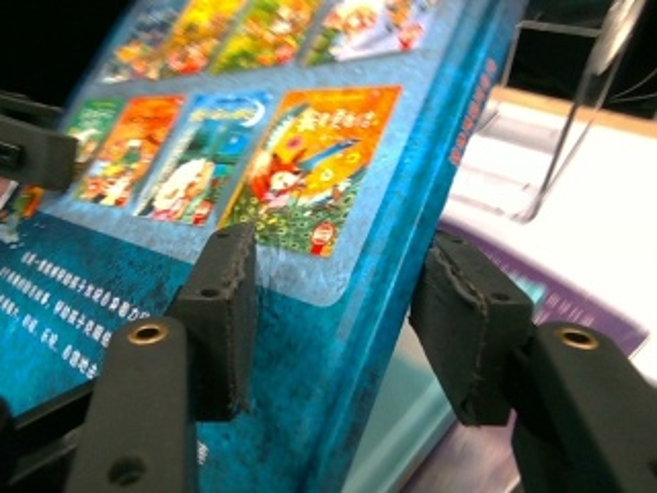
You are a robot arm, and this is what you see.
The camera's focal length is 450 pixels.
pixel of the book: <276, 194>
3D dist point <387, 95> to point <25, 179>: 15.5 cm
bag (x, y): No bag visible
